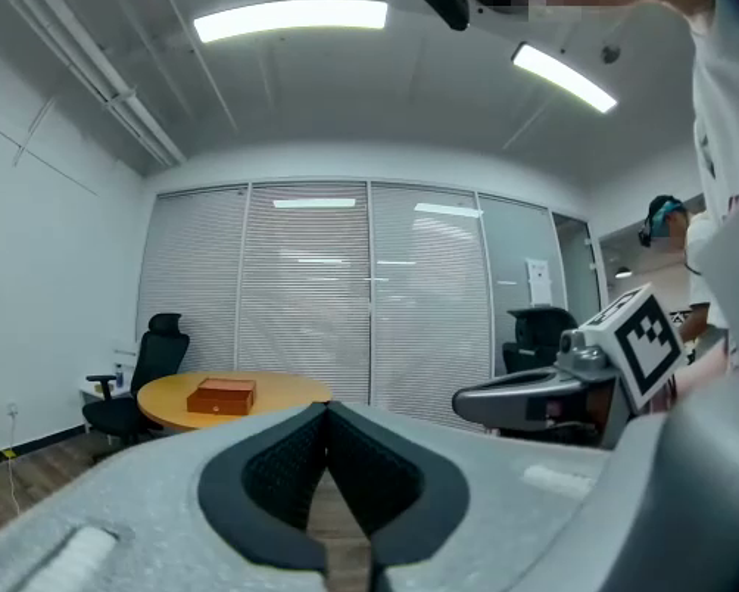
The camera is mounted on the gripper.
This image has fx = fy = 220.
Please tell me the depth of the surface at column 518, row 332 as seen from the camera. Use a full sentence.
The surface at column 518, row 332 lies at roughly 88 centimetres from the camera.
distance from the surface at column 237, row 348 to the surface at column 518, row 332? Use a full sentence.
The vector from the surface at column 237, row 348 to the surface at column 518, row 332 has a length of 186 centimetres.
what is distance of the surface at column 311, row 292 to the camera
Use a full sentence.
The z-distance from the camera to the surface at column 311, row 292 is 175 centimetres.
